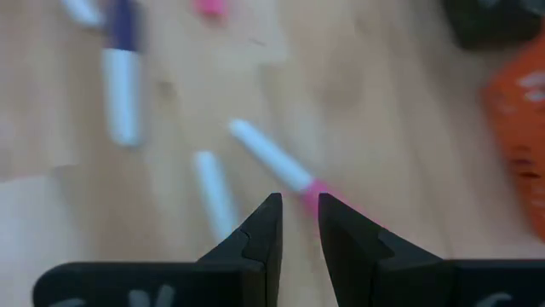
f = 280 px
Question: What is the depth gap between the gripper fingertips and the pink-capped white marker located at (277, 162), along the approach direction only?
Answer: 3.9 centimeters

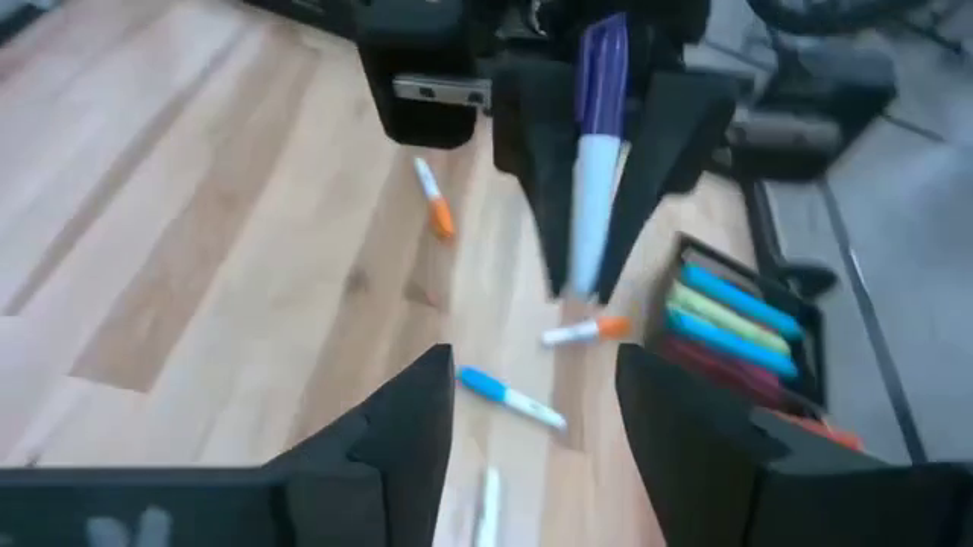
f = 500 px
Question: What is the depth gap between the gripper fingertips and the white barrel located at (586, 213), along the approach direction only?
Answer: 4.5 centimeters

